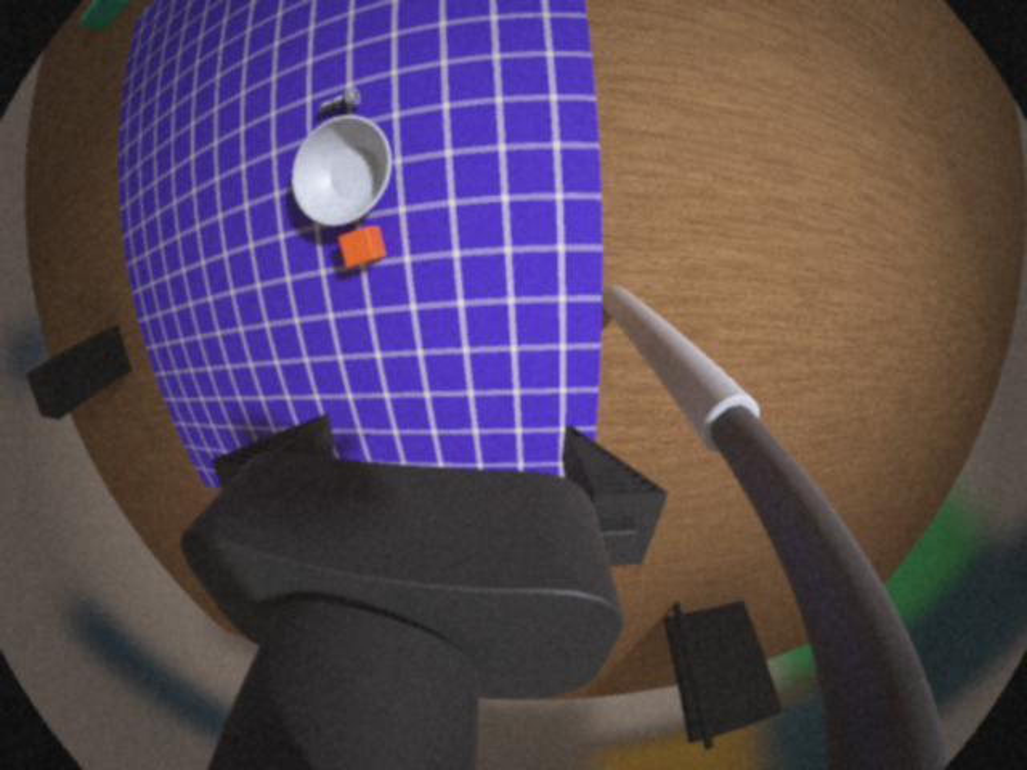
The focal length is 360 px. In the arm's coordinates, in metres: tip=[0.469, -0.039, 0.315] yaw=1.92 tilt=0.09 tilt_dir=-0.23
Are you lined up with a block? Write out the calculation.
Block: pixel (361, 246)
Going straight down, the gripper lands at: (496, 300)
Offset right in the picture ≈ -0.134 m
Offset up in the picture ≈ 0.063 m
Picture right, in the arm's axes = (cos(yaw), sin(yaw)) = (cos(1.92), sin(1.92)) = (-0.342, 0.940)
Picture up, in the arm's axes = (-sin(yaw), cos(yaw)) = (-0.940, -0.342)
Move = offset right · picture right + offset up · picture up = -0.134 · (-0.342, 0.940) + 0.063 · (-0.940, -0.342) = (-0.013, -0.148) m
Goal = tip + move = (0.469, -0.039) + (-0.013, -0.148) = (0.456, -0.187) m
Length of the move = √((-0.013)² + (-0.148)²) = 0.149 m
Lined up (within 0.02 m)? 0.149 ≥ 0.02, so no
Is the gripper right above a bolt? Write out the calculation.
Bolt: pixel (337, 103)
Going straight down, the gripper lands at: (496, 300)
Offset right in the picture ≈ -0.174 m
Offset up in the picture ≈ 0.226 m
Picture right, in the arm's axes = (cos(yaw), sin(yaw)) = (cos(1.92), sin(1.92)) = (-0.342, 0.940)
Picture up, in the arm's axes = (-sin(yaw), cos(yaw)) = (-0.940, -0.342)
Move = offset right · picture right + offset up · picture up = -0.174 · (-0.342, 0.940) + 0.226 · (-0.940, -0.342) = (-0.153, -0.241) m
Goal = tip + move = (0.469, -0.039) + (-0.153, -0.241) = (0.316, -0.280) m
Length of the move = √((-0.153)² + (-0.241)²) = 0.285 m
Lined up (within 0.02 m)? 0.285 ≥ 0.02, so no
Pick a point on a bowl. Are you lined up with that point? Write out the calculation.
Bowl: pixel (342, 170)
Going straight down, the gripper lands at: (496, 300)
Offset right in the picture ≈ -0.171 m
Offset up in the picture ≈ 0.147 m
Picture right, in the arm's axes = (cos(yaw), sin(yaw)) = (cos(1.92), sin(1.92)) = (-0.342, 0.940)
Picture up, in the arm's axes = (-sin(yaw), cos(yaw)) = (-0.940, -0.342)
Move = offset right · picture right + offset up · picture up = -0.171 · (-0.342, 0.940) + 0.147 · (-0.940, -0.342) = (-0.080, -0.211) m
Goal = tip + move = (0.469, -0.039) + (-0.080, -0.211) = (0.389, -0.250) m
Length of the move = √((-0.080)² + (-0.211)²) = 0.226 m
Lined up (within 0.02 m)? 0.226 ≥ 0.02, so no
